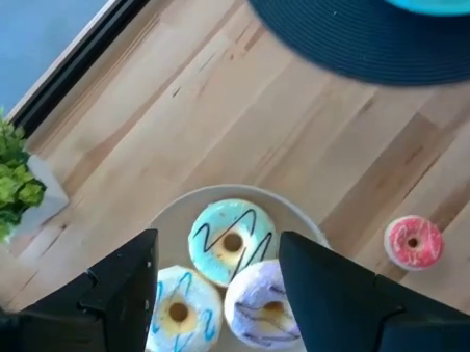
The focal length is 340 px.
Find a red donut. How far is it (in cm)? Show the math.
Pixel: (413, 237)
Opposite edges: (413, 216), (413, 269)
Span in the image = 269 − 216 = 53 px
True span ≈ 4.9 cm
Depth = focal length × true span / span in the image = 340 × 4.9 / 53 = 31.4 cm
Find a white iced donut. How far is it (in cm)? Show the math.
Pixel: (232, 238)
Opposite edges: (191, 260), (268, 216)
Span in the image = √((268 − 191)² + (260 − 216)²) = 89 px
True span ≈ 8.4 cm
Depth = focal length × true span / span in the image = 340 × 8.4 / 89 = 32.1 cm
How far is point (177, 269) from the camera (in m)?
0.323
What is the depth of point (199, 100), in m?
0.384
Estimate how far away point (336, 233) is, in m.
0.336
